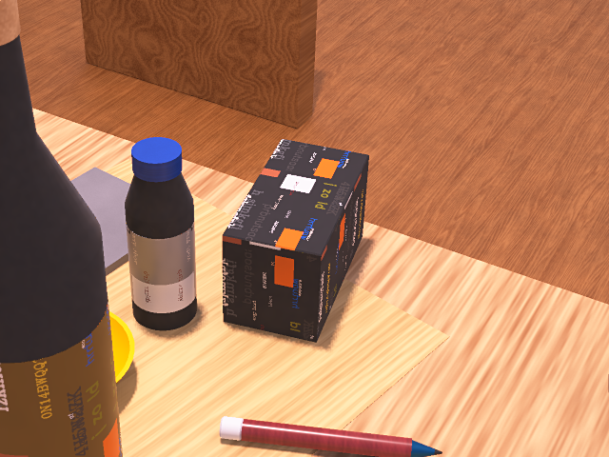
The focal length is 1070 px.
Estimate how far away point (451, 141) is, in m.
2.106
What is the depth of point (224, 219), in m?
0.799
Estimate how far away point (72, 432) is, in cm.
48.7
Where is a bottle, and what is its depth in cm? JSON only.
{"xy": [161, 237], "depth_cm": 65.2}
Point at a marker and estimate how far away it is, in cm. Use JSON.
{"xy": [323, 438], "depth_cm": 61.0}
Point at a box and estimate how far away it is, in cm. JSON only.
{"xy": [294, 240], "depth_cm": 66.1}
